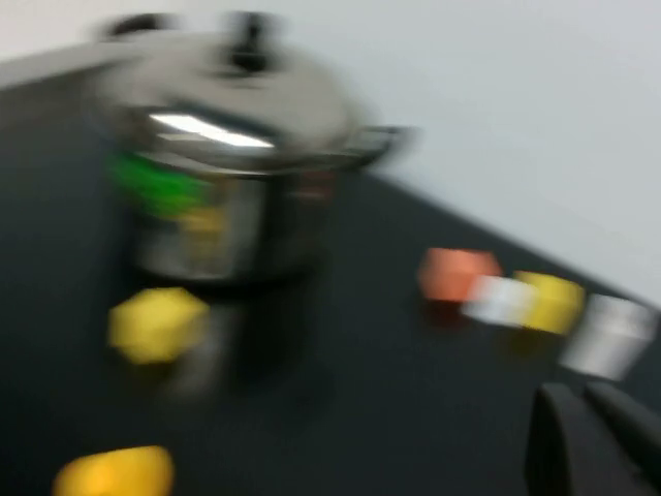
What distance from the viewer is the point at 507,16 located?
602 mm

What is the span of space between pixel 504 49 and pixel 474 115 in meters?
0.074

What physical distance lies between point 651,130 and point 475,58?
180 millimetres

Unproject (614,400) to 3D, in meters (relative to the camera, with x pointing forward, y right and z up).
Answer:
(0.107, 0.050, -0.025)

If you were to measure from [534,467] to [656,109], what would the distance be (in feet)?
1.790

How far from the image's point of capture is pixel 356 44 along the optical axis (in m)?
0.706

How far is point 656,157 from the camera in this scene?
57.9 centimetres

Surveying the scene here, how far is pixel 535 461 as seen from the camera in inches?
4.49

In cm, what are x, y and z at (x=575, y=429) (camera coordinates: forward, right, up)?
(9.5, 3.8, -2.6)

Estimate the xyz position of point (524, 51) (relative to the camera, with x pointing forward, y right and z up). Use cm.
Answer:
(60.7, 19.6, 19.8)

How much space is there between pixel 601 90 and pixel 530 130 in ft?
0.252

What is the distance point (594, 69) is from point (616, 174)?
10.2 cm

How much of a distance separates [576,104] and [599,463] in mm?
581

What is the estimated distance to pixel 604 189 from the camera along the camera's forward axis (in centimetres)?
61.8

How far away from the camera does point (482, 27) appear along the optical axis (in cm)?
61.9

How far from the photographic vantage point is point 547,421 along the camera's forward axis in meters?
0.105

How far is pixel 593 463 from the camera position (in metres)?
0.086

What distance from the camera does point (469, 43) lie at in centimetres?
63.4
